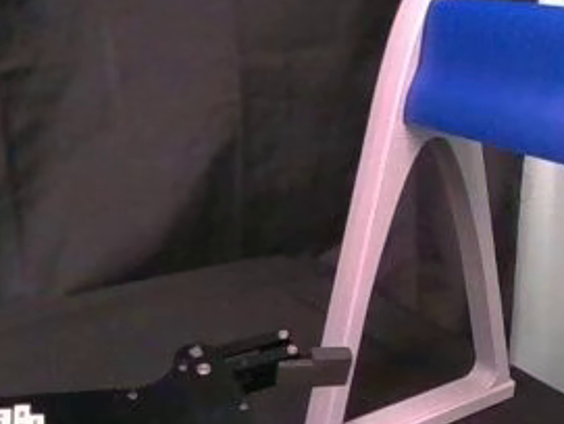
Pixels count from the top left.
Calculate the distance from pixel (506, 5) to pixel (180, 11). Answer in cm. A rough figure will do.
roughly 39 centimetres
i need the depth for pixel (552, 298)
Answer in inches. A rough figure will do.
Close to 38 inches.
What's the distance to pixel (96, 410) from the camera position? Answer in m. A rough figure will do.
It's 0.33 metres away.
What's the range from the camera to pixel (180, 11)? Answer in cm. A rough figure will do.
It's roughly 73 centimetres from the lens.
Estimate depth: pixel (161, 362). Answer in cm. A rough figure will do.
About 64 centimetres.
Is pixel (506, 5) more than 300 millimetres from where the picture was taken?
yes
